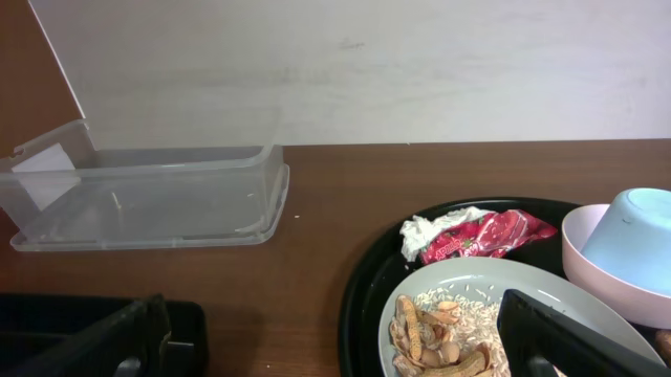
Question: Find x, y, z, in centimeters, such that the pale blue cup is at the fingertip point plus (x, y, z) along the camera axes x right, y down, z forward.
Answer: (23.0, 1.1, 16.9)

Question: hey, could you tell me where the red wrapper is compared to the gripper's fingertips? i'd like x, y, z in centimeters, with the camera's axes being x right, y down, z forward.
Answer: (15.0, 1.4, 24.3)

